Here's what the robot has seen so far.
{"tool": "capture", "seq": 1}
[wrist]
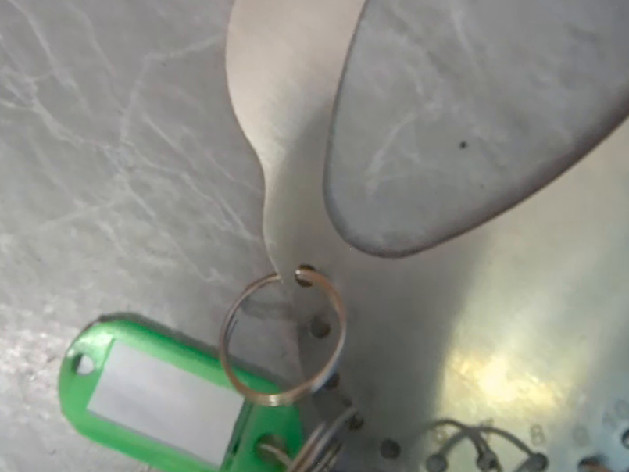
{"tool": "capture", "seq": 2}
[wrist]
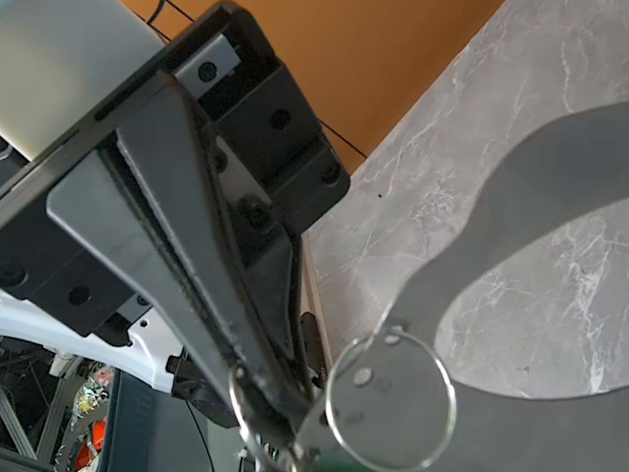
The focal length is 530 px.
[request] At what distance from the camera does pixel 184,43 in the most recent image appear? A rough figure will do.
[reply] 6 inches.
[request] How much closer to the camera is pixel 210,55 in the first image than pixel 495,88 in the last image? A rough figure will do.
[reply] 17 inches.
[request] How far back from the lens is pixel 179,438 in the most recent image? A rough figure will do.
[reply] 28 inches.
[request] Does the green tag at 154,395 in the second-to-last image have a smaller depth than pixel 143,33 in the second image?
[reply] Yes.
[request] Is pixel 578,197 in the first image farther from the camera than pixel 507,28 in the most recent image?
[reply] No.
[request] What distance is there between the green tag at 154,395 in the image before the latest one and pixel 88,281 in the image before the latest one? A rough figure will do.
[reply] 1 inch.
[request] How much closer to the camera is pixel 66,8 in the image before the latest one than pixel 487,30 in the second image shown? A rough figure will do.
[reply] 19 inches.
